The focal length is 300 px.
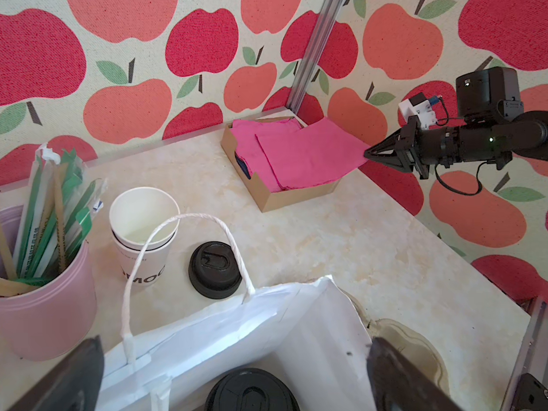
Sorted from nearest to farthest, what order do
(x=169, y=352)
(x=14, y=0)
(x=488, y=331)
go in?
(x=169, y=352), (x=14, y=0), (x=488, y=331)

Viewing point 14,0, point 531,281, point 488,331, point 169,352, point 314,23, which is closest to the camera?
point 169,352

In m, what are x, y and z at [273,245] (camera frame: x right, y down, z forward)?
(-0.005, 0.068, 0.571)

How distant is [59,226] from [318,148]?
57.3cm

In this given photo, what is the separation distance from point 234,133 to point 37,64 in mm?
377

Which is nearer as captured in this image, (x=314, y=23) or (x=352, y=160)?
(x=352, y=160)

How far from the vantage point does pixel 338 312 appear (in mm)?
235

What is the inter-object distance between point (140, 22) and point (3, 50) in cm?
21.0

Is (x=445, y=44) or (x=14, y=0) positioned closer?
(x=14, y=0)

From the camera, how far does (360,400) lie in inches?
9.42

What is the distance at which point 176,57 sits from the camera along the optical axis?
564mm

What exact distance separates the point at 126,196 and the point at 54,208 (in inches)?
3.96

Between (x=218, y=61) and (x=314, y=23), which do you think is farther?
(x=314, y=23)

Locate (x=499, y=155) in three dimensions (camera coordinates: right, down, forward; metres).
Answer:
(0.321, -0.070, 0.476)

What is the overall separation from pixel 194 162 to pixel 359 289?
0.403 m

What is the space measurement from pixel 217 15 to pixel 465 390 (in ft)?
2.463

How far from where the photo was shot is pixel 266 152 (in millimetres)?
662

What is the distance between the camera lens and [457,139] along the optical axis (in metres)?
0.504

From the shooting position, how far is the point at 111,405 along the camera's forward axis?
17.1 cm

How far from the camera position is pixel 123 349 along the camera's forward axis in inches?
6.16

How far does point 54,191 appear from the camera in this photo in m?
0.256

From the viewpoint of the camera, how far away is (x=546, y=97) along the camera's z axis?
0.597 metres

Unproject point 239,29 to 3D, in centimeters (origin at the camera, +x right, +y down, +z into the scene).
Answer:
(-8.0, -36.9, 63.4)
